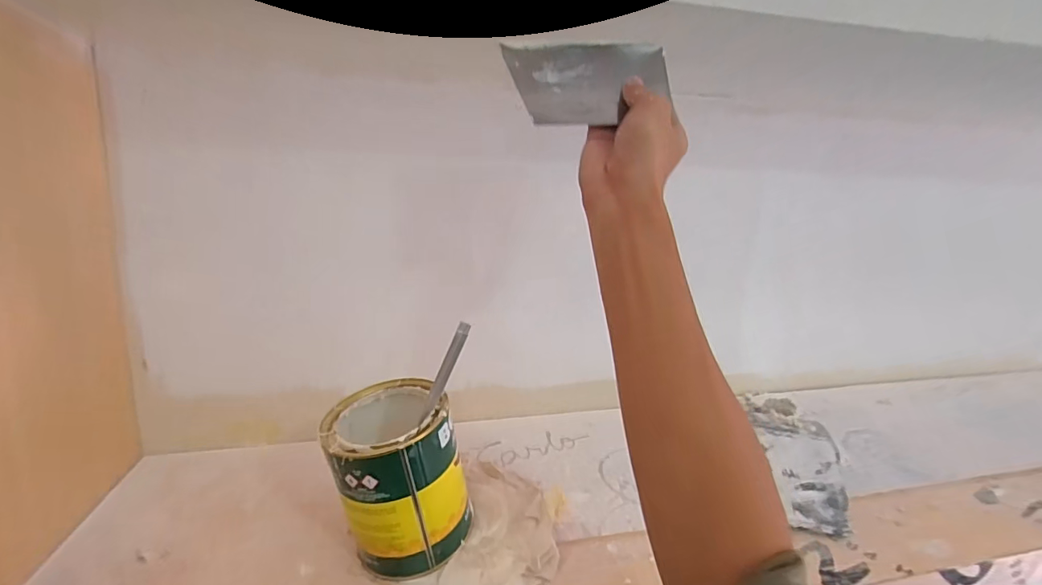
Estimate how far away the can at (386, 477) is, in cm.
40.8
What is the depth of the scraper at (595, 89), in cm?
37.7
